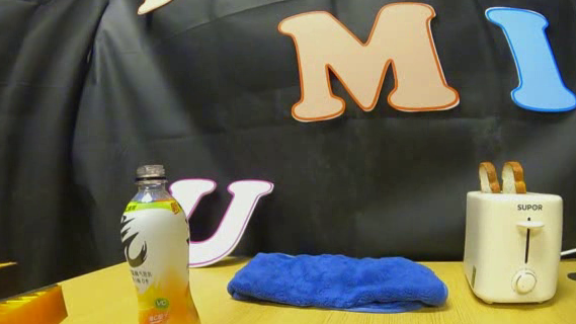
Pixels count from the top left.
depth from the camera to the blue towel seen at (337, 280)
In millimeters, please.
Looks like 450 mm.
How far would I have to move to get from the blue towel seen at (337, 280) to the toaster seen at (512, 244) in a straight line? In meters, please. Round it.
Roughly 0.27 m in a straight line.
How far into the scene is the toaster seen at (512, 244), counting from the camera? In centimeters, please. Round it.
34 cm, roughly.
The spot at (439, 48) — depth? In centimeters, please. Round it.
Somewhere near 66 cm.
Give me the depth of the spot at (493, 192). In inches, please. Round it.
About 17 in from the camera.
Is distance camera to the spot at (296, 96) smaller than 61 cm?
No.
